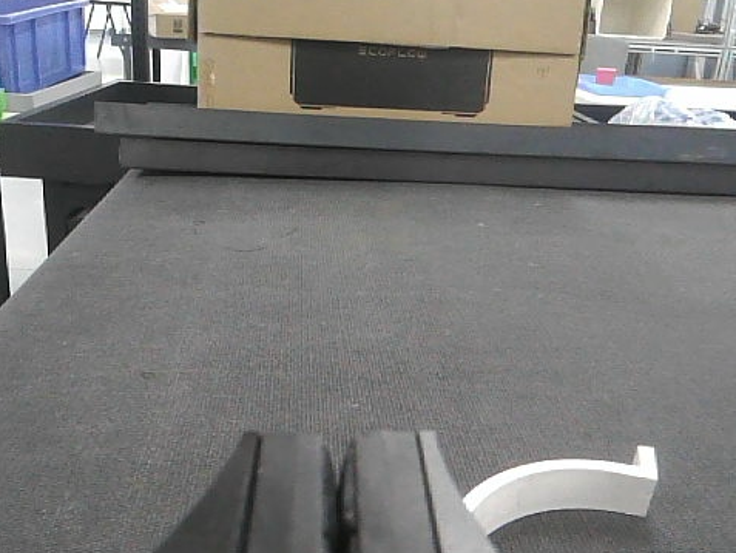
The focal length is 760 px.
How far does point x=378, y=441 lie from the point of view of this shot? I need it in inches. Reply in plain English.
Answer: The range from the camera to point x=378, y=441 is 4.0 in.
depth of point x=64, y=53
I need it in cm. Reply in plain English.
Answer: Point x=64, y=53 lies at roughly 150.9 cm from the camera.
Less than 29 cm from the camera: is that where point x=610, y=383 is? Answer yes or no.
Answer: no
